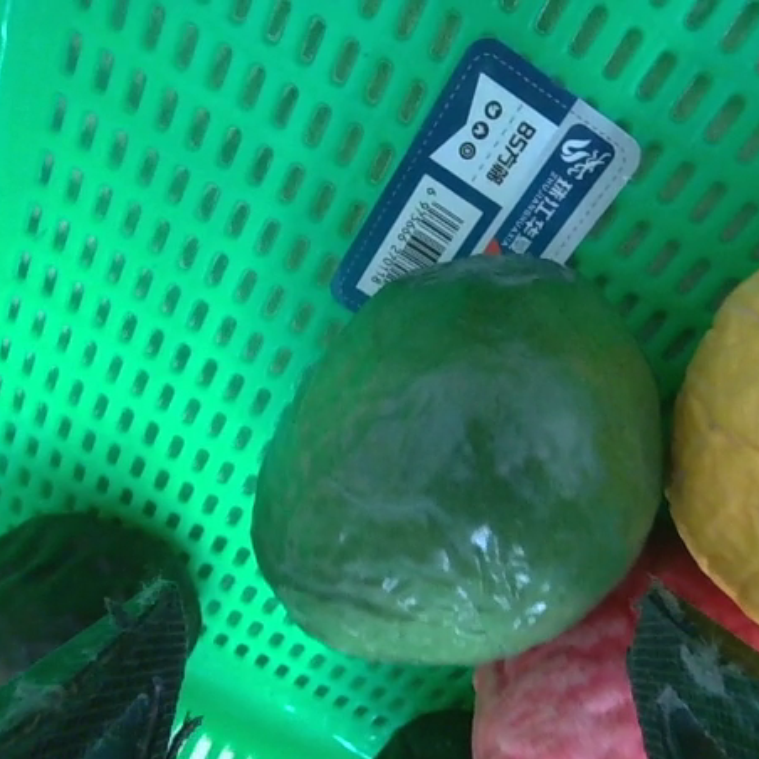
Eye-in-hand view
(1) Not the length, the width: how wide is the large green fruit at (457, 496)? A rough figure will do.
Solution: 6 cm
(2) What's the distance from my viewpoint to the dark wrinkled fruit at (36, 586)? A rough figure will do.
Solution: 14 cm
(3) I want to know how far the large green fruit at (457, 496) is from the camera. A rough figure will do.
Solution: 8 cm
